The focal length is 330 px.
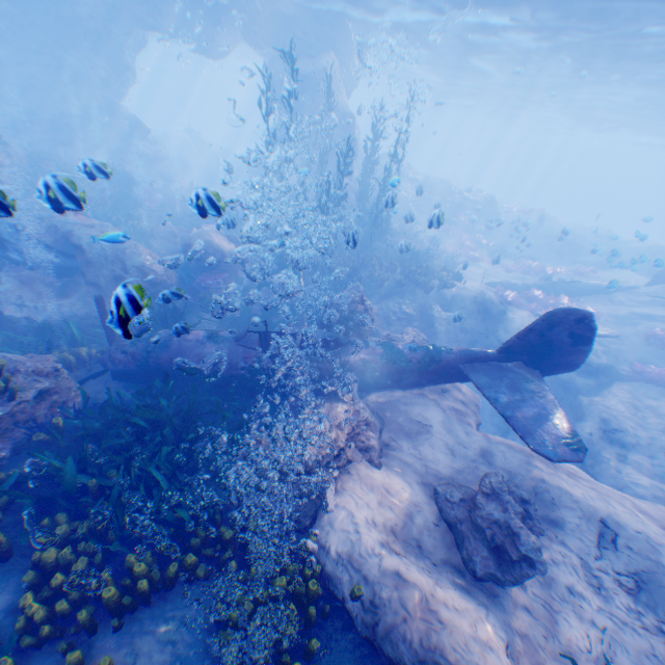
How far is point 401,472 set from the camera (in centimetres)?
630

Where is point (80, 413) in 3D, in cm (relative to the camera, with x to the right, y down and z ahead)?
(-482, 154, 636)

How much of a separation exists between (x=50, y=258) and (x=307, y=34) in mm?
22300

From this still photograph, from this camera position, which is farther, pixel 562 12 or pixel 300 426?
pixel 562 12

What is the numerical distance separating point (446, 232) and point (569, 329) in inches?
851

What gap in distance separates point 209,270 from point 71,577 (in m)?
9.79

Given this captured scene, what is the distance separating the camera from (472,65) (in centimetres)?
2706

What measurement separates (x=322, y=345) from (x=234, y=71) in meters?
67.2

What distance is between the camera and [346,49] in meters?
23.8

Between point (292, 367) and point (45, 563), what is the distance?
4694mm

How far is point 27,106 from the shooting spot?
22.9 meters

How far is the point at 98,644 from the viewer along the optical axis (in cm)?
401

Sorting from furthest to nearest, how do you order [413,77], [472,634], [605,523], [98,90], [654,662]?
[413,77], [98,90], [605,523], [654,662], [472,634]

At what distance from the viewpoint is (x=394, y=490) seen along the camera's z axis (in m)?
5.79

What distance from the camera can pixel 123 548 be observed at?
4574 millimetres

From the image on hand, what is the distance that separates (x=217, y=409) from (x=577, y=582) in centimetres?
659

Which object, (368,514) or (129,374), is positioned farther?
(129,374)

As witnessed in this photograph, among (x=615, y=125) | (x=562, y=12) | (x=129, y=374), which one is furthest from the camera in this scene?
(x=615, y=125)

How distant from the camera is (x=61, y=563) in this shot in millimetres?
4324

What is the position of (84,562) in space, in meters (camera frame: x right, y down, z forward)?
(-3.26, 3.03, 4.38)

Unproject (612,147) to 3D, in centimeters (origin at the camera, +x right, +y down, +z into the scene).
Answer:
(4798, -3178, 5697)

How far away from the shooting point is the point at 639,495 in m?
8.83

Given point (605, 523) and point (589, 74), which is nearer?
point (605, 523)
